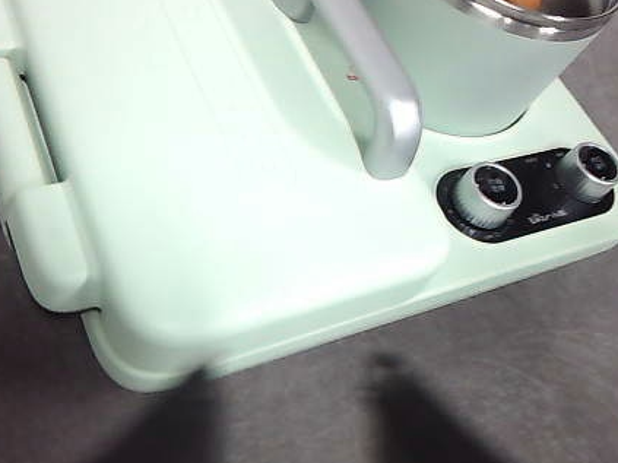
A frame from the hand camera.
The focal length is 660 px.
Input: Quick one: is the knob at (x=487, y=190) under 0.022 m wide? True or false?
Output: False
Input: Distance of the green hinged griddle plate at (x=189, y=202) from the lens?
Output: The camera is 0.284 m from the green hinged griddle plate at (x=189, y=202).
